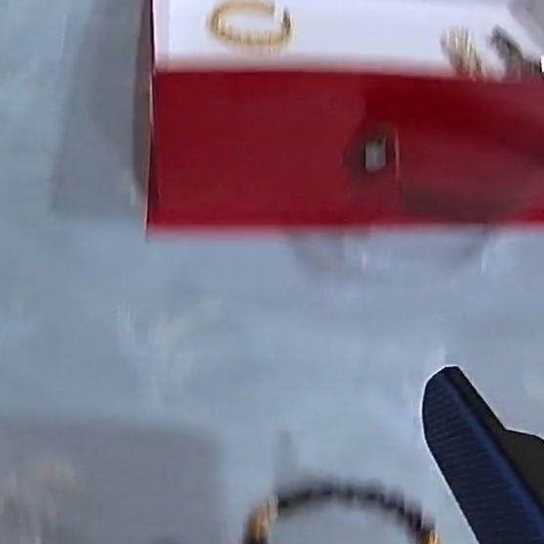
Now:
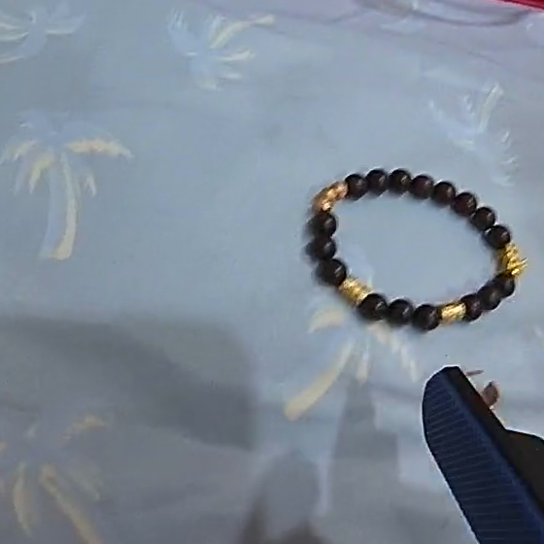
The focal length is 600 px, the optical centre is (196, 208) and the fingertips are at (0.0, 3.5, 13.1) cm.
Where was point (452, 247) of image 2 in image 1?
[377, 543]
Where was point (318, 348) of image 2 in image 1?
out of view
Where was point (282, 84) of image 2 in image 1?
[225, 391]
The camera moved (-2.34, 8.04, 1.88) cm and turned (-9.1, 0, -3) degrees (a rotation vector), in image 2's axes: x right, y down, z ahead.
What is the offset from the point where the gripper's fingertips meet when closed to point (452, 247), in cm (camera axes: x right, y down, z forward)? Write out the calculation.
In image 1: (377, 543)
Lens distortion: too large to triangulate
Depth by eye ≈ 18.0 cm
Right of the camera ≈ 8.2 cm
Down from the camera ≈ 1.3 cm
From the fingertips = (right, down, depth) − fingertips = (8.2, 1.3, 18.0) − (0.0, 3.5, 13.1) = (8.2, -2.2, 4.9) cm
Would the fingertips close on that exact spot? no
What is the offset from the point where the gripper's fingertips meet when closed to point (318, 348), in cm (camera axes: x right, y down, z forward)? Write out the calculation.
In image 1: out of view, so can't triangulate
Depth by eye ≈ 15.9 cm
Right of the camera = (x − centre x) × depth ÷ focal length = (318 − 196) × 15.9 ÷ 600 = 3.2 cm
Down from the camera = (y − centre y) × depth ÷ focal length = (348 − 208) × 15.9 ÷ 600 = 3.7 cm
From the fingertips = (right, down, depth) − fingertips = (3.2, 3.7, 15.9) − (0.0, 3.5, 13.1) = (3.2, 0.2, 2.8) cm
Would the fingertips close on that exact spot? no
